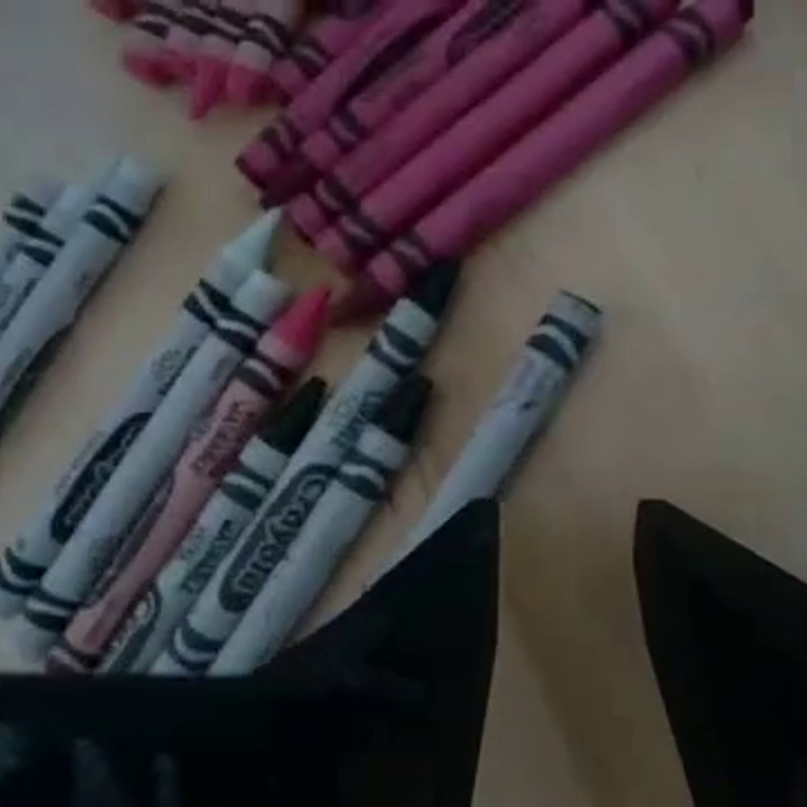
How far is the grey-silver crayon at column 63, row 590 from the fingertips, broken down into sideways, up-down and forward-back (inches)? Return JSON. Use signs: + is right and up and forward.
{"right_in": -3.5, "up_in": -0.7, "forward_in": 0.5}

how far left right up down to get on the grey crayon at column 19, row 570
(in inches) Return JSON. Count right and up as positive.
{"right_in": -3.9, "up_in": -0.6}

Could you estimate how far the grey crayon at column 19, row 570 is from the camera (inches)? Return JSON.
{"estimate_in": 5.1}

